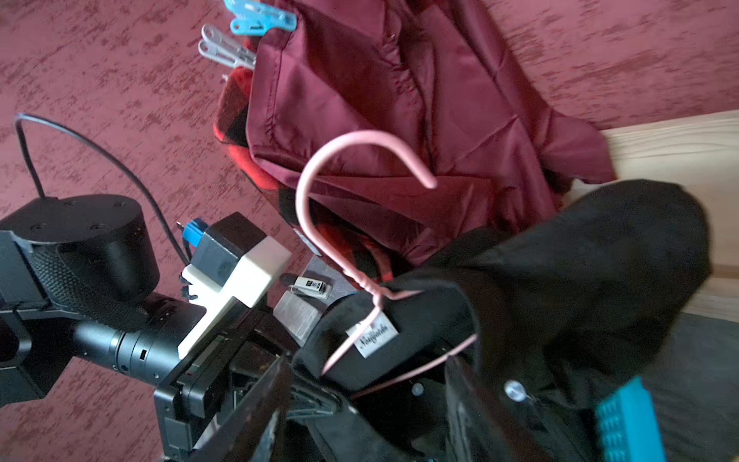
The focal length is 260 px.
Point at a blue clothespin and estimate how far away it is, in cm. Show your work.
Pixel: (258, 16)
Opposite edges: (235, 17), (296, 20)
Size in pixels = sqrt((296 - 235)**2 + (20 - 17)**2) = 61 px
Actual size ~ 5.2 cm
Distance = focal length * actual size / size in pixels = 260 * 5.2 / 61 = 22.2 cm
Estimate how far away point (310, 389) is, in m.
0.182
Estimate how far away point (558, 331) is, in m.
0.183
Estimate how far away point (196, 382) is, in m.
0.154
